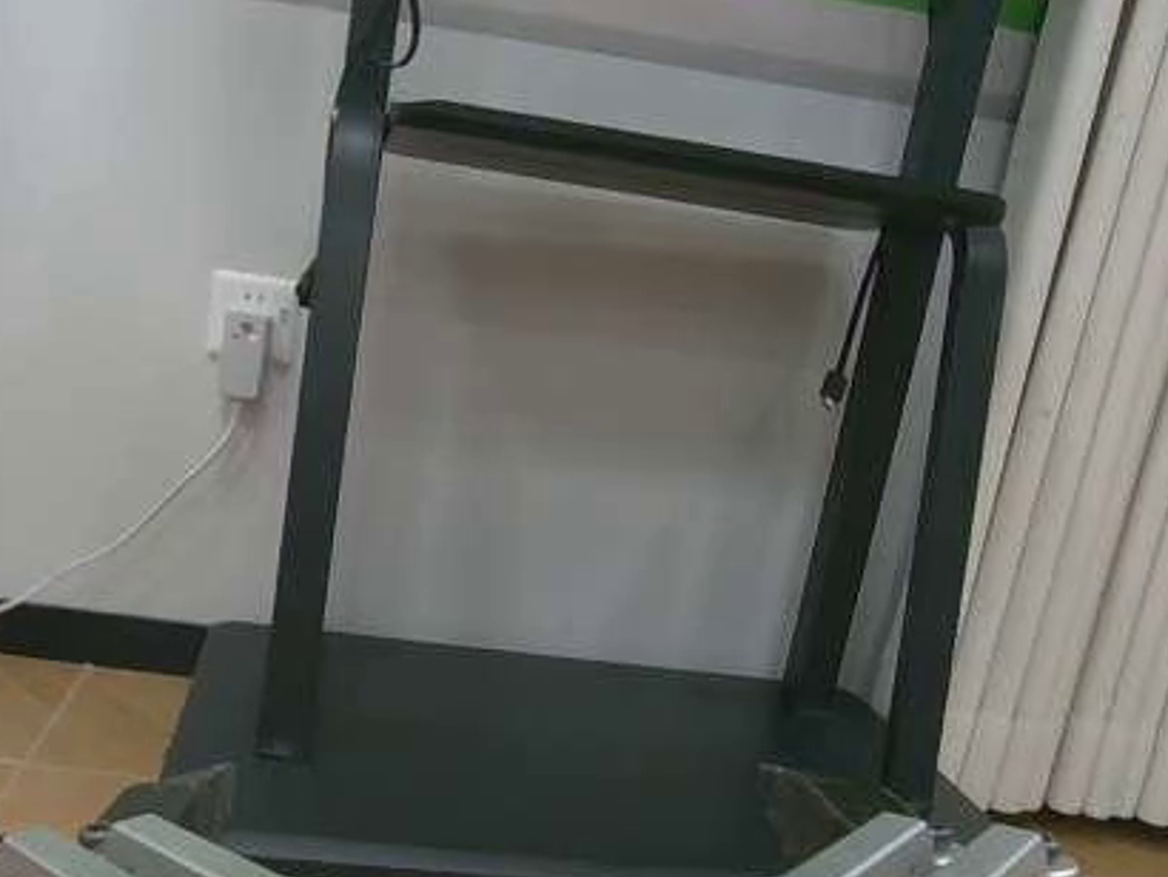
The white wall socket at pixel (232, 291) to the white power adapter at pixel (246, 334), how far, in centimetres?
Around 5.1cm

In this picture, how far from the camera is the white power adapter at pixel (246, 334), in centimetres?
Around 110.2cm

